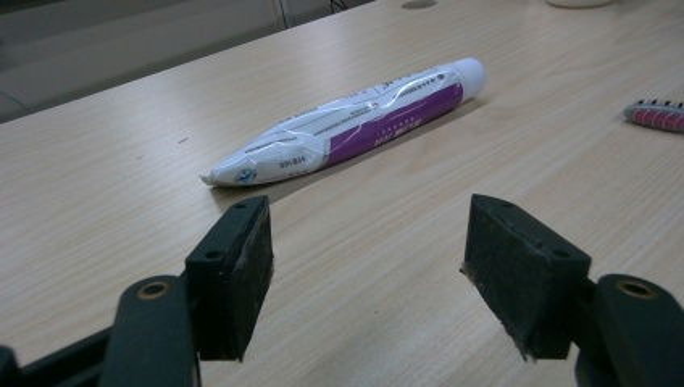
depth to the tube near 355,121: 209 mm
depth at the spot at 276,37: 453 mm
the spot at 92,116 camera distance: 328 mm
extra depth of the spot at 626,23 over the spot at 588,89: 81 mm
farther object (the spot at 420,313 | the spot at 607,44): the spot at 607,44
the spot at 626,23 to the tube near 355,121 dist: 303 mm
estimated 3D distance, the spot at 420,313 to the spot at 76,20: 1568 mm
